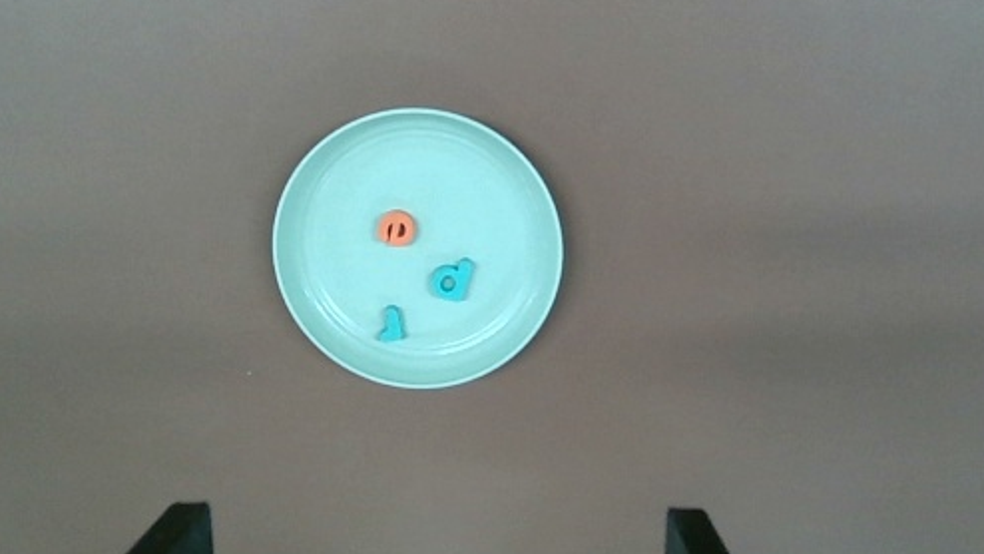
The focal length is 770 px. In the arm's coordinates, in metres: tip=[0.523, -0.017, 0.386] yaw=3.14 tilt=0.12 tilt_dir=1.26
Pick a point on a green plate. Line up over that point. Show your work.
Green plate: at (477, 200)
Where the gripper would land: (495, 203)
Error right in the picture ≈ -0.013 m
Error up in the picture ≈ 0.002 m
Picture right, in the arm's axes = (cos(yaw), sin(yaw)) = (cos(3.14), sin(3.14)) = (-1.000, 0.002)
Picture up, in the arm's axes = (-sin(yaw), cos(yaw)) = (-0.002, -1.000)
Move = error right × picture right + error up × picture up = -0.013 × (-1.000, 0.002) + 0.002 × (-0.002, -1.000) = (0.013, -0.002) m
New position = tip + move = (0.523, -0.017) + (0.013, -0.002) = (0.536, -0.019) m
Distance to move = √(0.013² + (-0.002)²) = 0.013 m
Lined up before the move (within 0.02 m)? 0.013 < 0.02, so yes
